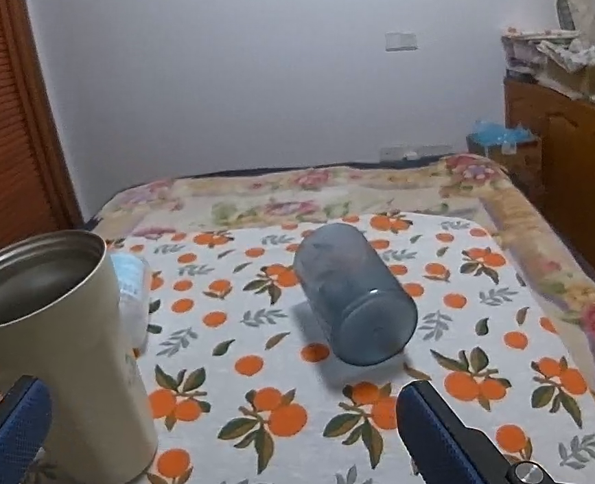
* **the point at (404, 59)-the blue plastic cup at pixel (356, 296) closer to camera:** the blue plastic cup at pixel (356, 296)
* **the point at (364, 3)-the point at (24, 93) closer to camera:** the point at (24, 93)
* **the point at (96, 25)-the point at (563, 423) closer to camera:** the point at (563, 423)
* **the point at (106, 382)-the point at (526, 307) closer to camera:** the point at (106, 382)
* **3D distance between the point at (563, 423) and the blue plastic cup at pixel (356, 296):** 0.166 meters
